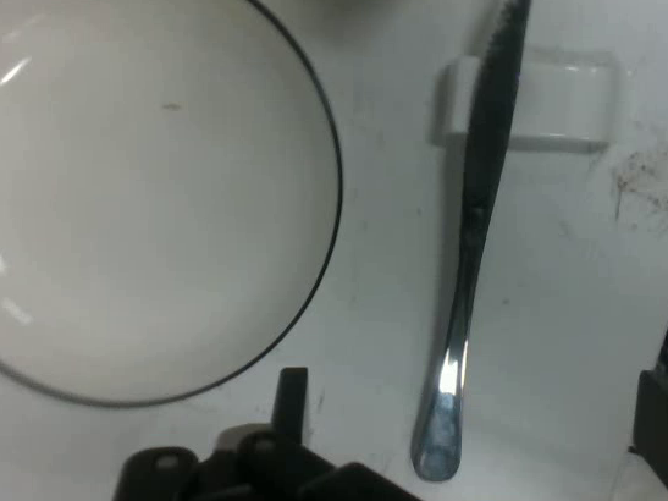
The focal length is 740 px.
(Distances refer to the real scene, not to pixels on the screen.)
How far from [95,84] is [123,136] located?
24 millimetres

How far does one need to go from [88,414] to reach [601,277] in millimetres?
234

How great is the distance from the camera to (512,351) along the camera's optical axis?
32.5cm

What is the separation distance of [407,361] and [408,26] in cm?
14.4

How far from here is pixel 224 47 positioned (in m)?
0.308

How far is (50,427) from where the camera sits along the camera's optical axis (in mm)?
335

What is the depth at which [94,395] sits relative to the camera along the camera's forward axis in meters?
0.326

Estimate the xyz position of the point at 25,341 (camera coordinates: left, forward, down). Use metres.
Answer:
(0.134, 0.324, 0.040)

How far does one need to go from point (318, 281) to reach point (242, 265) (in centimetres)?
3.4

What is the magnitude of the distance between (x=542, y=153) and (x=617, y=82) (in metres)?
0.040

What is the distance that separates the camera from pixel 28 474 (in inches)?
13.33

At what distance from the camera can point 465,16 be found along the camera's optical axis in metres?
0.307

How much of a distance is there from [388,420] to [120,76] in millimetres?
188

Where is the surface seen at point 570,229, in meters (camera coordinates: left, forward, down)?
(-0.102, 0.317, -0.009)

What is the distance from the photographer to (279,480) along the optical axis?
0.384 feet

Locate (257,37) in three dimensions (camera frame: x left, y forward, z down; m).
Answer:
(0.031, 0.305, -0.087)

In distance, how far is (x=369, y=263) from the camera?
1.056 ft

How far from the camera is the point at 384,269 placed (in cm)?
32.2
